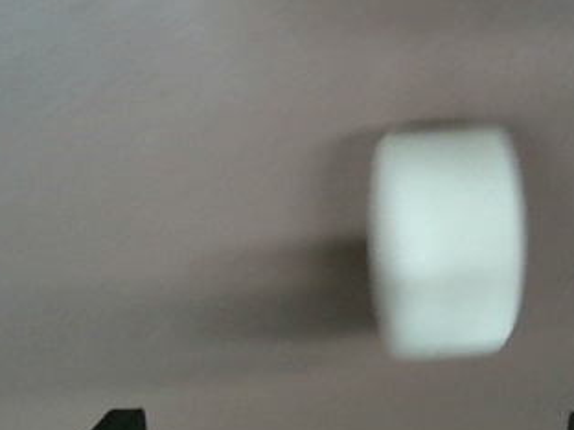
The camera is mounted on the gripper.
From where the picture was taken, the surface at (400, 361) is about 221 mm away.
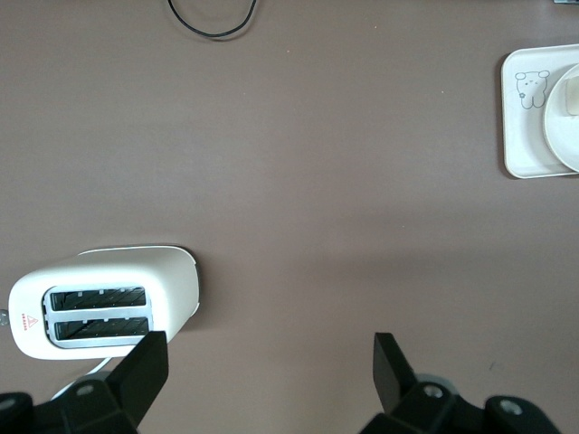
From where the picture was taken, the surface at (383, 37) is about 601 mm away.
